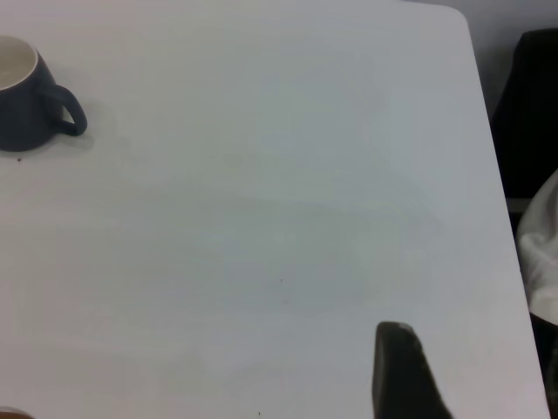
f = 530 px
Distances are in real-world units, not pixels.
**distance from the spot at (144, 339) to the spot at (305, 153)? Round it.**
27 cm

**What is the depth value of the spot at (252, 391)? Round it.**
46 cm

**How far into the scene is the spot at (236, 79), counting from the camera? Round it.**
65 cm

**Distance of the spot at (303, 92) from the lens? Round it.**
65 cm

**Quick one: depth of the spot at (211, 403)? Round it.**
45 cm

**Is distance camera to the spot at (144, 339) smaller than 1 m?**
Yes

